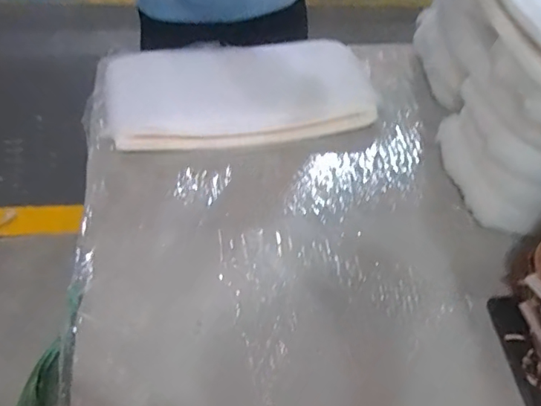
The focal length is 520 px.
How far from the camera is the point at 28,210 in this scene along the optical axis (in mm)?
1678

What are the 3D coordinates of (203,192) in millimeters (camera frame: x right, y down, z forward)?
(-109, -16, 835)

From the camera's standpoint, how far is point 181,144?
2.841 feet

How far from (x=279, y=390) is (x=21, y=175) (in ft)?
5.240

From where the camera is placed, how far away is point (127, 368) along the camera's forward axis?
0.654m

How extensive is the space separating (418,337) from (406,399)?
0.087m

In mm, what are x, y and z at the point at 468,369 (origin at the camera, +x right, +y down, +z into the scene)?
(256, 216, 680)

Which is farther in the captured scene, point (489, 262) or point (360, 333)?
point (489, 262)

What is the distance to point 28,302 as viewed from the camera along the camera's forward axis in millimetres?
1518

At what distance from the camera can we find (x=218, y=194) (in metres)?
0.845

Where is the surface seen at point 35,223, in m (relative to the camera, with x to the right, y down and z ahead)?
(-0.764, 0.066, 1.659)

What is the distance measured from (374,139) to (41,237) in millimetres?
1178

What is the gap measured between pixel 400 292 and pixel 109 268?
422 mm

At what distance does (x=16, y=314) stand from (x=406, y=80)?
124.6 cm

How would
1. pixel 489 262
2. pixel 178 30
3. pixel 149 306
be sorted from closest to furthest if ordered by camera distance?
1. pixel 149 306
2. pixel 489 262
3. pixel 178 30

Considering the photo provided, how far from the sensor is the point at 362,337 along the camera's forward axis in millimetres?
714

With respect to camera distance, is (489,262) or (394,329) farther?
(489,262)

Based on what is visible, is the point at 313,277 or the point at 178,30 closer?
the point at 313,277

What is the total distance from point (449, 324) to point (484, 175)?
248 millimetres

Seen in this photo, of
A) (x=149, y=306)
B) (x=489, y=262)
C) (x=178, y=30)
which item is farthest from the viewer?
(x=178, y=30)

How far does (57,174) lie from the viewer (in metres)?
2.025

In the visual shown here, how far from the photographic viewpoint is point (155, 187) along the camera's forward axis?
0.823 meters

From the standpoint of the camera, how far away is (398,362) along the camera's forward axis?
2.267ft
